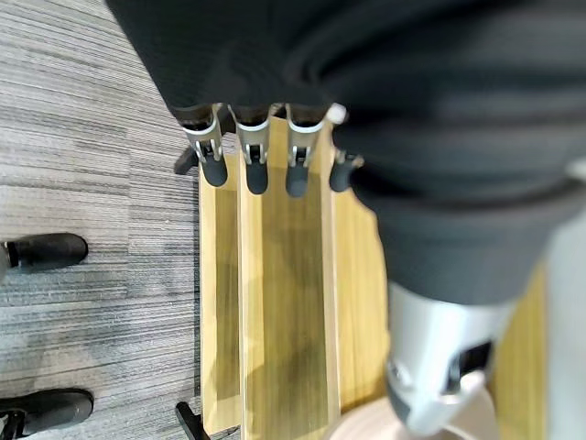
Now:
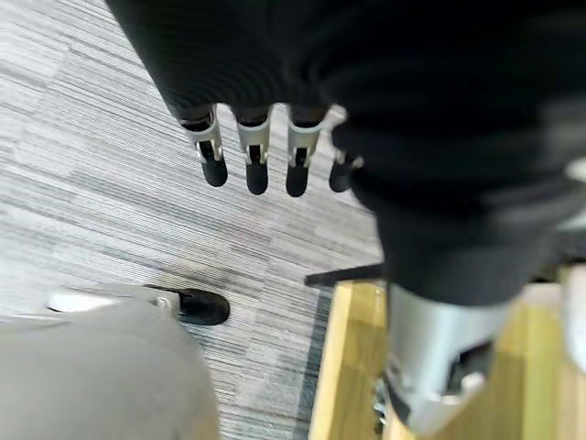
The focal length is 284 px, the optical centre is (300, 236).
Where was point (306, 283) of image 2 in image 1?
[176, 172]
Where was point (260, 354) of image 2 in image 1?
[144, 247]
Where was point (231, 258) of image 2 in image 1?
[81, 156]
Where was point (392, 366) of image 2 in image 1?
on the gripper
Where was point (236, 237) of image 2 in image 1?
[80, 132]
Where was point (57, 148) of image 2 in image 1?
out of view
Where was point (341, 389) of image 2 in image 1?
[223, 252]
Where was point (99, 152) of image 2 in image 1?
out of view
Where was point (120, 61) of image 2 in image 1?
out of view
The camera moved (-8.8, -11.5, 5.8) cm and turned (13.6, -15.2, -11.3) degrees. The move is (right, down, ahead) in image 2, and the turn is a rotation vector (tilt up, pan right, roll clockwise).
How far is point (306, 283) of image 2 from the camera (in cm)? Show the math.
In image 1: (176, 172)
Lens distortion: small
With the camera's turn undone = (176, 172) rotated by (-13.6, 15.2, 11.3) degrees = (267, 229)
Parallax in y = 229 − 283 = -54 px
Pixels from centre = 229 − 236 = -7 px
Depth = (focal length × move down − pixels from centre × move ahead) ÷ parallax = (284 × (-11.5) − (-7) × 5.8) ÷ (-54) = (-3266 − (-40.6)) ÷ (-54) = -3225.4 ÷ (-54) = 59.7 cm
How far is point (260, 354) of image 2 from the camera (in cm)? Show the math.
In image 1: (144, 247)
Lens distortion: small
With the camera's turn undone = (144, 247) rotated by (-13.6, 15.2, 11.3) degrees = (223, 290)
Parallax in y = 290 − 354 = -64 px
Pixels from centre = 290 − 236 = 54 px
Depth = (focal length × move down − pixels from centre × move ahead) ÷ parallax = (284 × (-11.5) − 54 × 5.8) ÷ (-64) = (-3266 − 313.2) ÷ (-64) = -3579.2 ÷ (-64) = 55.9 cm
